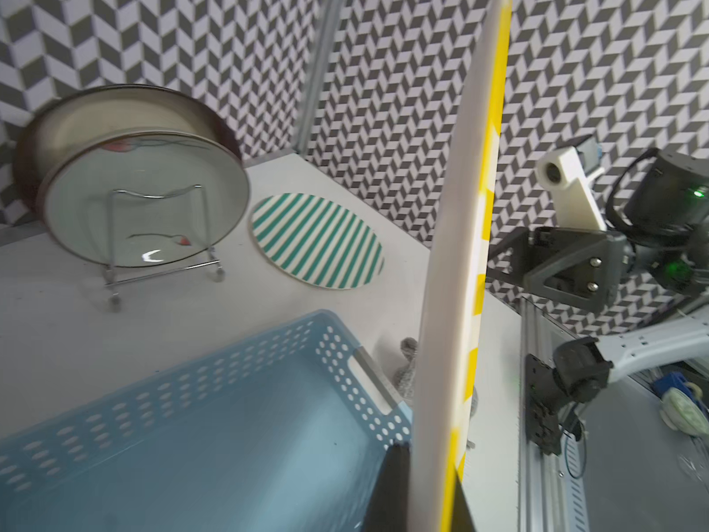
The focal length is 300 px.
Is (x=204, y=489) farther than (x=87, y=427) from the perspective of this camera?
Yes

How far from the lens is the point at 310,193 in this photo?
28.16 inches

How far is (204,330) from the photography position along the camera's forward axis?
1.334ft

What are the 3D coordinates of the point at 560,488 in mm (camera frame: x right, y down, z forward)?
(320, 325, 414)

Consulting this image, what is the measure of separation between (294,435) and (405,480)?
32.5cm

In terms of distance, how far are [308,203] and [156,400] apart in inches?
18.26

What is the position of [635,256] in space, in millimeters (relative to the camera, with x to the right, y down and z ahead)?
(288, -10, 272)

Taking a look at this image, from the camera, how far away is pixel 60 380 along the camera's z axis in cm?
32.5

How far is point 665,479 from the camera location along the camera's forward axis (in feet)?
1.635

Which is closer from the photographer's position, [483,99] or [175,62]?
[483,99]

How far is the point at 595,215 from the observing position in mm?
258

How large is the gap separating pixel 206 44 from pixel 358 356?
47.9 cm

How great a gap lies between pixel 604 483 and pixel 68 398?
2.450 ft

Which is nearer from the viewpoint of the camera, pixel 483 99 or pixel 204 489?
pixel 483 99

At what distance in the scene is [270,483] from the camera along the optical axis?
1.046ft

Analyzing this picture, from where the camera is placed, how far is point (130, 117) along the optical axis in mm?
312

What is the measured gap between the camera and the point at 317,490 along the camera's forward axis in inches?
12.86

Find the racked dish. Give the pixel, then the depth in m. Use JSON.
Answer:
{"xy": [144, 197], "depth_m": 0.345}
